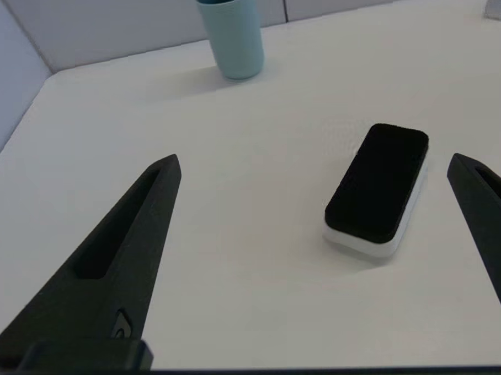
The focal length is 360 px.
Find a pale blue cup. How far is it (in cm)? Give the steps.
Position in the image: (241, 52)
Endpoints: (208, 38), (259, 25)
Span in the image = √((259 - 208)² + (38 - 25)²) = 53 px
Real span ≈ 6.7 cm
Distance from the camera = focal length · real span / span in the image = 360 · 6.7 / 53 = 45.5 cm
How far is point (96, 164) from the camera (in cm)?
41.6
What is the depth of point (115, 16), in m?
0.563
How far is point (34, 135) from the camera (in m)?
0.484
